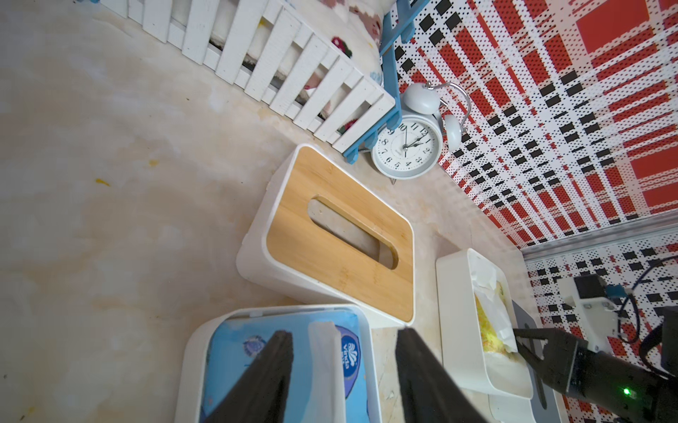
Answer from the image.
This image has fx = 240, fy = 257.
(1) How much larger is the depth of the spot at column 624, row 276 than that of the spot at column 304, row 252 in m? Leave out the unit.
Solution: 0.458
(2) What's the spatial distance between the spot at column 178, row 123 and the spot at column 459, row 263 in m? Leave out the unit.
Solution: 0.405
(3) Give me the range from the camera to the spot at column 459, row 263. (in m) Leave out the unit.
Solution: 0.382
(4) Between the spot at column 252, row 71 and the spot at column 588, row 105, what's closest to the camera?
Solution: spot at column 252, row 71
